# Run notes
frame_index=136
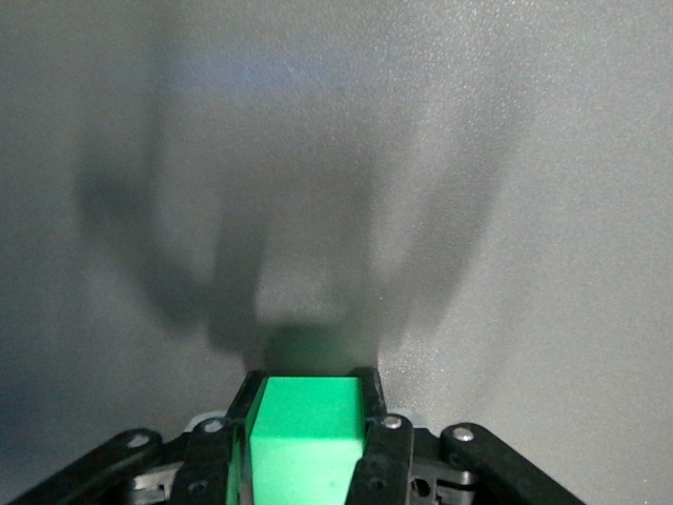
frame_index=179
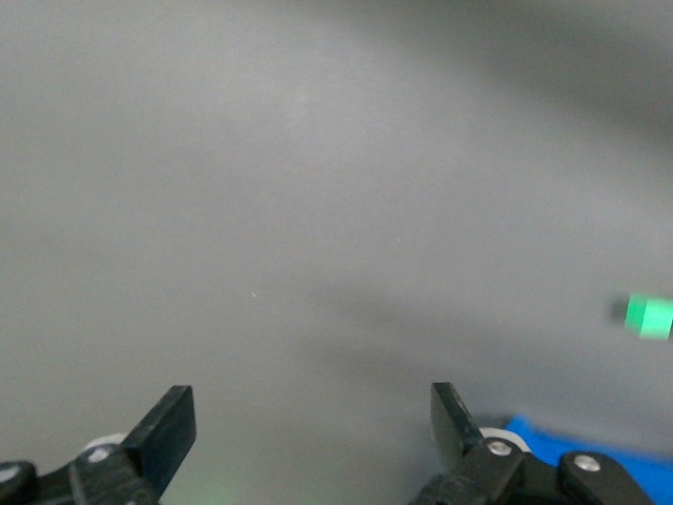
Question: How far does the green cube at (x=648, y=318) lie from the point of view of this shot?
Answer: about 0.53 meters

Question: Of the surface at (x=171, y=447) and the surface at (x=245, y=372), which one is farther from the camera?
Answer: the surface at (x=245, y=372)

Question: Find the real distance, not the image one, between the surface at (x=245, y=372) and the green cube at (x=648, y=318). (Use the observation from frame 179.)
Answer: about 0.55 meters

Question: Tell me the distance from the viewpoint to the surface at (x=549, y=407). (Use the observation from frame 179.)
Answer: about 0.58 meters

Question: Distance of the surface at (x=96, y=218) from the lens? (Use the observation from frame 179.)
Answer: about 0.56 meters

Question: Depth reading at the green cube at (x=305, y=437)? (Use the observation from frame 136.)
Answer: about 0.12 meters

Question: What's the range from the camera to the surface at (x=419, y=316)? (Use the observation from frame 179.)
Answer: about 0.56 meters

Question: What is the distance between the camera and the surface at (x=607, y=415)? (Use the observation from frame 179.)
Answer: about 0.58 meters

